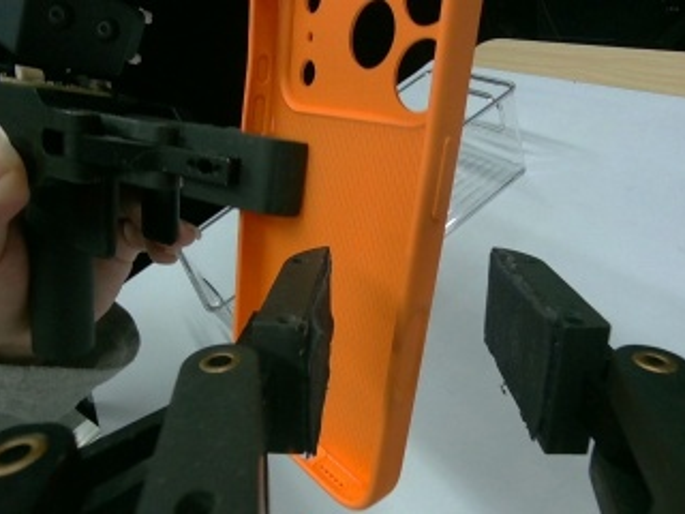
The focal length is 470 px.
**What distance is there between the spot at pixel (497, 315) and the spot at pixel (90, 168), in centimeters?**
around 12.9 centimeters

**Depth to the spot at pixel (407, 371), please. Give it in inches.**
around 4.6 inches

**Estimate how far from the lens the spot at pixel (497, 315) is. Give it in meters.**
around 0.095 meters

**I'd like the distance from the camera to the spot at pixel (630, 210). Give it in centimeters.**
around 29.4 centimeters

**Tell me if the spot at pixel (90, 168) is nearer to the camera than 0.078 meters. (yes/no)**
no

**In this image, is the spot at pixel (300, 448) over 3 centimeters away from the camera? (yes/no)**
yes

